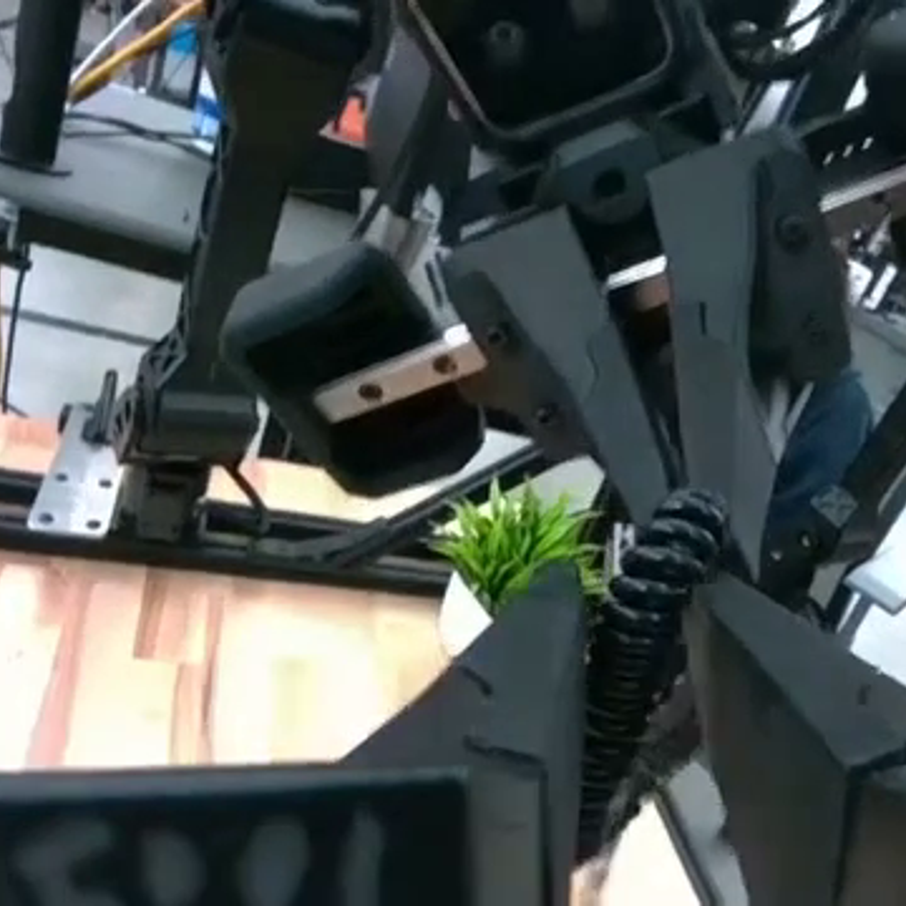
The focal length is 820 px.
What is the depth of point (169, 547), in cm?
61.3
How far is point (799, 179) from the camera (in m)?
0.147
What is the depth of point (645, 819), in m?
0.586
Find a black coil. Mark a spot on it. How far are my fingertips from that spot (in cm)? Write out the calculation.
Where the fingertips would meet: pixel (651, 603), depth ≈ 11.0 cm
Black coil: pixel (665, 564), depth ≈ 10.3 cm
Ahead = object depth - fingertip depth = 10.3 - 11.0 = -0.7 cm
Right of the fingertips ≈ 0.1 cm
Down from the fingertips ≈ -0.6 cm
Straight-line distance = sqrt(ahead^2 + right^2 + down^2) = sqrt((-0.7)^2 + 0.1^2 + (-0.6)^2) = 0.9 cm
